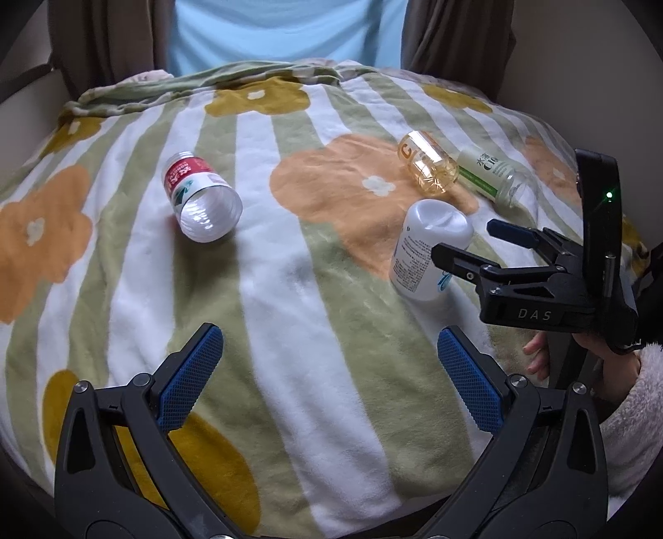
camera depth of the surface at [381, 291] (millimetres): 224
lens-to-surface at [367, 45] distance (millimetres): 882
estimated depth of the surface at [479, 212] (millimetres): 294
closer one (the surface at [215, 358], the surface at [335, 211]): surface at [215, 358]
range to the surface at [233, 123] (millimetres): 414
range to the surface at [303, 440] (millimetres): 140
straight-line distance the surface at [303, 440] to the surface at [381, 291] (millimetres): 141
